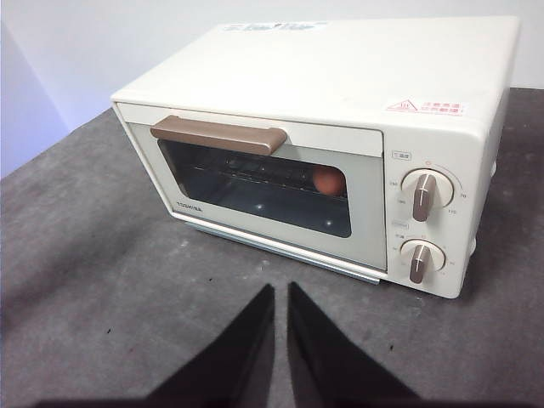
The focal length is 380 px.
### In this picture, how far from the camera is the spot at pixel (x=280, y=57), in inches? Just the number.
15.4

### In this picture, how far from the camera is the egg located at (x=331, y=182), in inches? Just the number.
14.2

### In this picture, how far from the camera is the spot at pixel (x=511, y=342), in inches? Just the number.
13.3

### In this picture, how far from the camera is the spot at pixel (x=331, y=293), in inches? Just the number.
16.1

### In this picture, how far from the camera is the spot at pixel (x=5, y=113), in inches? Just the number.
44.3

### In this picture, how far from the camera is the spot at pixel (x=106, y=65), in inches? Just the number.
40.4

